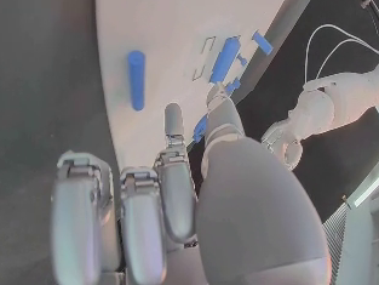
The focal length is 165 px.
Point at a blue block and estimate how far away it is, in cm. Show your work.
Location: (137, 79)
Edge pixels: (136, 50), (136, 109)
Apparent size = 109 - 50 = 59 px
Actual size: about 4.6 cm
Depth = focal length * actual size / apparent size = 165 * 4.6 / 59 = 12.9 cm
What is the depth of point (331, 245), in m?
1.403
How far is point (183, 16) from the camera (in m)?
0.131
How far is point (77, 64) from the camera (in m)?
0.084
